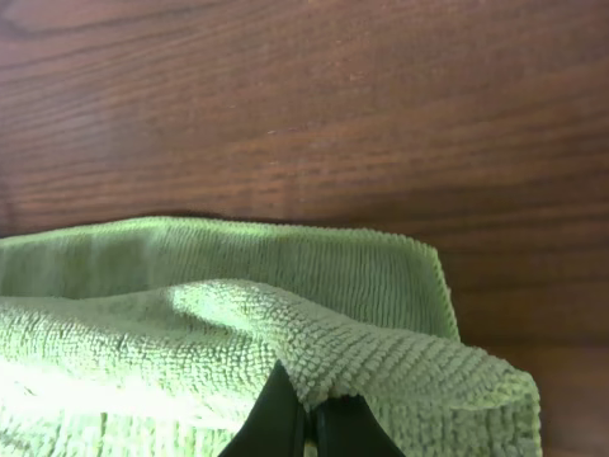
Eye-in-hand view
So is the spot at 133,74 further from the camera than 15 inches, would you say? No.
If you measured from the camera, would the spot at 320,433 or the spot at 598,113 be closer? The spot at 320,433.
What's the range from the camera to the spot at 42,150? I'd say 9.0 inches.
If I drew a straight line from the spot at 426,104 to the spot at 133,74, how long would it be? I'd say 5.8 inches.
Work out how far the spot at 467,333 is from the camera's viewpoint. Somewhere near 5.1 inches.
How far does the spot at 467,333 sit from the spot at 598,113? Around 3.1 inches, point to point.
What depth would a depth sensor at the camera report for the spot at 194,434? It's about 5.8 inches away.
